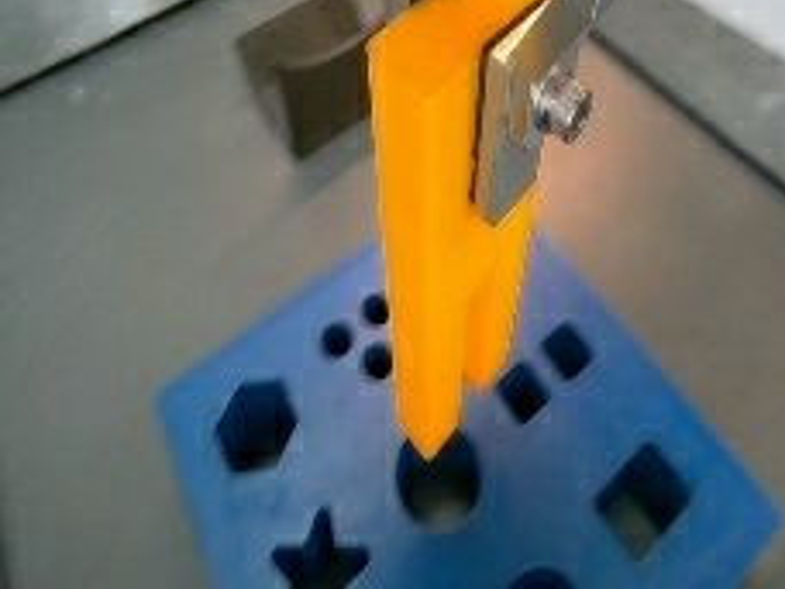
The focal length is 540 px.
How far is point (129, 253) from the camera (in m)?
0.403
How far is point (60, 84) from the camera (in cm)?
50.5
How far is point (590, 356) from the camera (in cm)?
29.8
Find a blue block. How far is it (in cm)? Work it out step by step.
Pixel: (583, 528)
Opposite edges: (185, 491), (731, 457)
Span in the image = sqrt((731 - 185)^2 + (491 - 457)^2) = 547 px
Real span: about 27.0 cm
Depth = focal length * real span / span in the image = 540 * 27.0 / 547 = 26.7 cm
